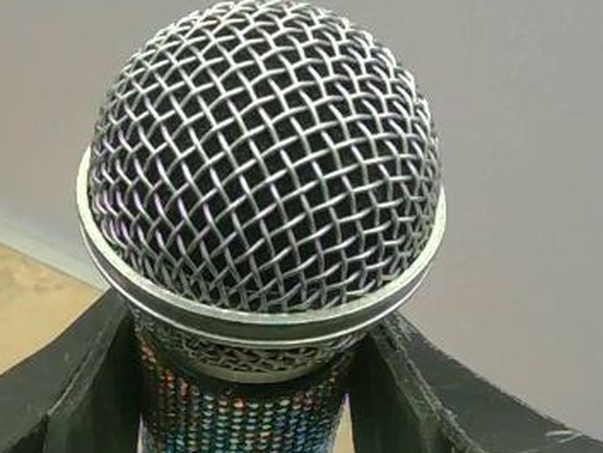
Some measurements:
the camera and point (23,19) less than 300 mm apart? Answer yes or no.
No.
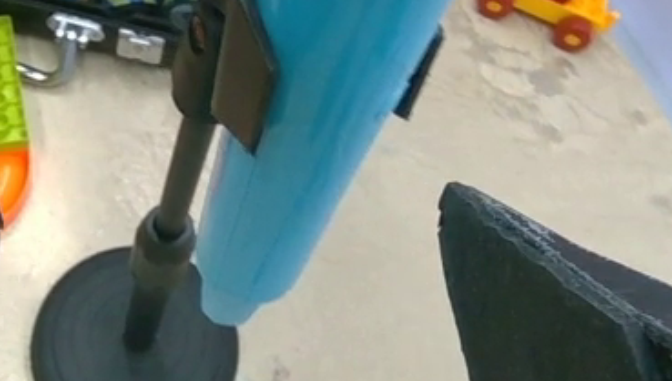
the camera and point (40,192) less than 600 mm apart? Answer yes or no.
Yes.
